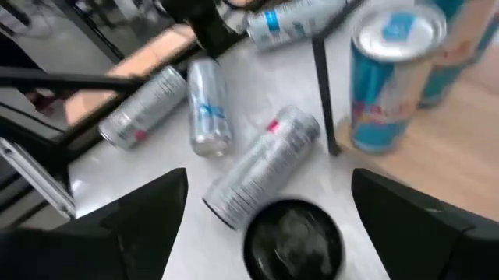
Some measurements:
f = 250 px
Question: Along the approach direction, how far must the gripper still advance to reach the canned beverage at (x=399, y=34) (inches)? Number only.
Answer: 3.0

Question: How far would my fingertips travel in a straight line to get to the silver can at (x=210, y=129) (inches)? Number only.
Answer: 9.0

Question: lateral offset of the canned beverage at (x=399, y=34) from the gripper fingers (inches)? Number only. Use signs: + is right.
Answer: 3.3

Question: Using the camera on my hand, how far up or down is the canned beverage at (x=399, y=34) from where I point (inches)? Number only. Use signs: + is down.
Answer: -2.5

